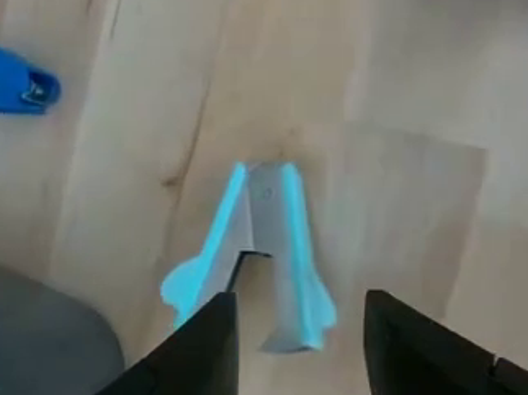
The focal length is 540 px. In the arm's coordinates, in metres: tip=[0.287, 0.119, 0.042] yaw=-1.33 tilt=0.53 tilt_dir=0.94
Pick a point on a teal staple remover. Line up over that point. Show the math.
Teal staple remover: at (293, 234)
Spot straight below the gripper: (361, 301)
Gap right in the picture ≈ -0.018 m
Gap up in the picture ≈ 0.020 m
Picture right, in the arm's axes = (cos(yaw), sin(yaw)) = (cos(-1.33), sin(-1.33)) = (0.238, -0.971)
Picture up, in the arm's axes = (-sin(yaw), cos(yaw)) = (0.971, 0.238)
Move = gap right × picture right + gap up × picture up = -0.018 × (0.238, -0.971) + 0.020 × (0.971, 0.238) = (0.015, 0.022) m
Target = tip + move = (0.287, 0.119) + (0.015, 0.022) = (0.302, 0.141) m
Length of the move = √(0.015² + 0.022²) = 0.027 m
Lined up before the move (within 0.02 m)? 0.027 ≥ 0.02, so no
